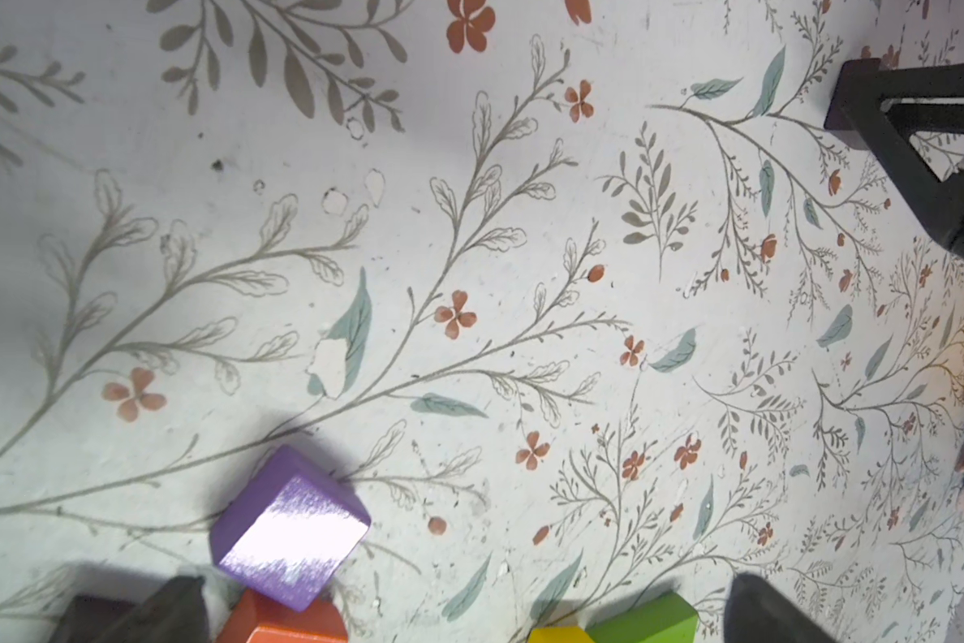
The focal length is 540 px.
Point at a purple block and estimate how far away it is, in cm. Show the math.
Location: (286, 531)
Edge pixels: (239, 494), (336, 568)
Apparent span = √((336 - 239)² + (568 - 494)²) = 122 px
Physical span ≈ 3.2 cm
Depth = focal length · physical span / apparent span = 540 · 3.2 / 122 = 14.2 cm
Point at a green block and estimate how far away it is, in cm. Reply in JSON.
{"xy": [643, 639], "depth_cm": 23.8}
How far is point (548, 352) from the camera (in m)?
0.192
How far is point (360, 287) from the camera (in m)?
0.152
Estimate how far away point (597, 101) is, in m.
0.179
